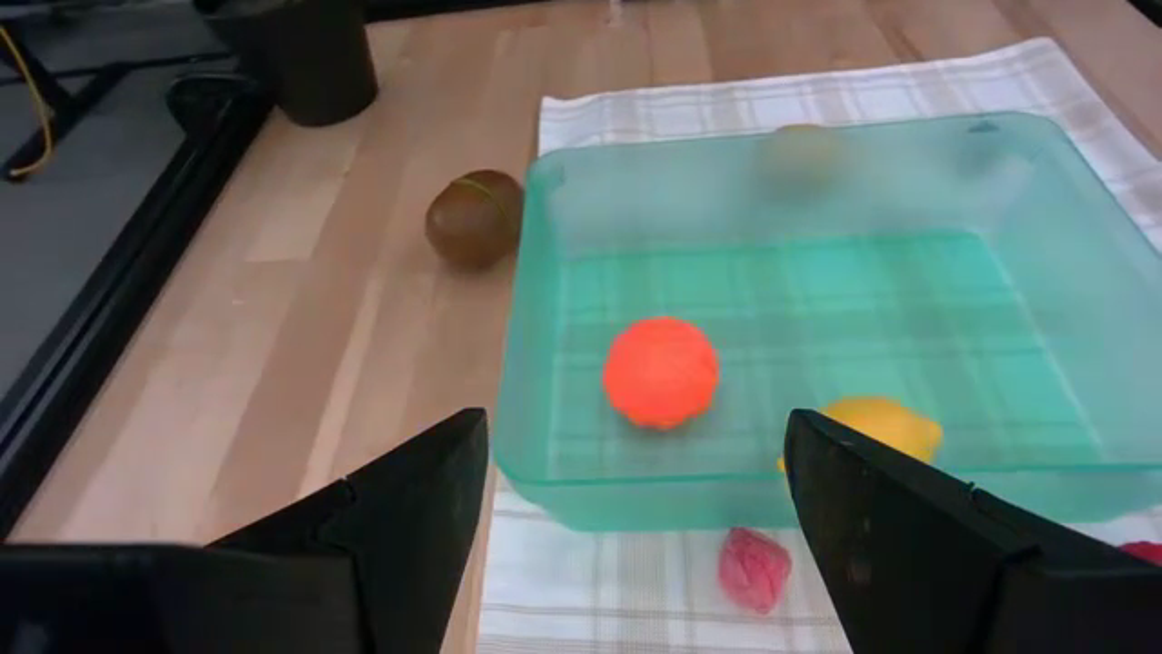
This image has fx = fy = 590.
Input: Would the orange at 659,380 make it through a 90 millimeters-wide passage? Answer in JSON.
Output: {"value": true}
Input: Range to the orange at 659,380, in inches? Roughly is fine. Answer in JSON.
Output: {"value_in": 10}
